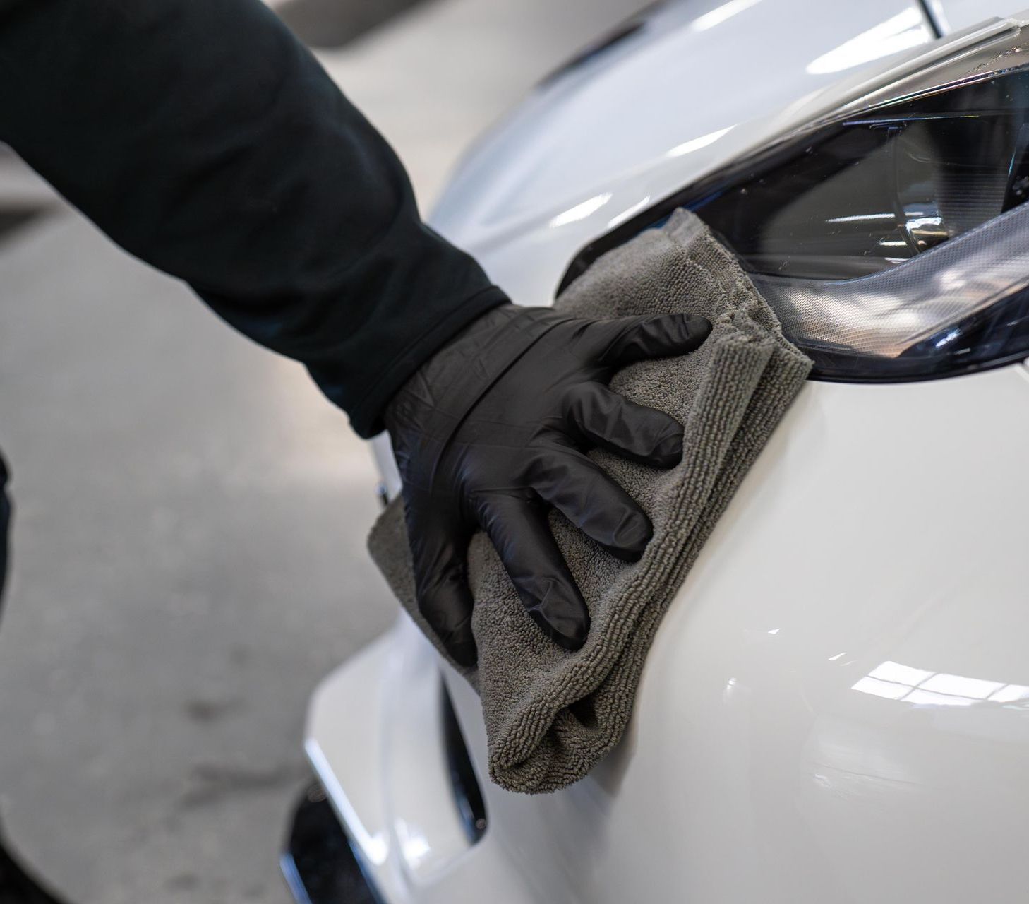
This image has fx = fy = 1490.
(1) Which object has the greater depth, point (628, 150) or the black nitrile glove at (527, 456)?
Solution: Point (628, 150).
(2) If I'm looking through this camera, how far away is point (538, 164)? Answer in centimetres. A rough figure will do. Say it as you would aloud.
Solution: Eighty-nine centimetres.
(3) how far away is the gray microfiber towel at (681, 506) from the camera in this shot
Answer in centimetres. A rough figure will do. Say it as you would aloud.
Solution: Sixty-two centimetres.
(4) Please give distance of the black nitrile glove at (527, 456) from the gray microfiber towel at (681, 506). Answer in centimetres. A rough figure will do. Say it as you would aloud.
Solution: Ten centimetres.
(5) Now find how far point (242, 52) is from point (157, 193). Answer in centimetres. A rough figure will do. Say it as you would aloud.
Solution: Eight centimetres.
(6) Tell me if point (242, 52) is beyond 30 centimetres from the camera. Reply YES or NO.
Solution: YES.
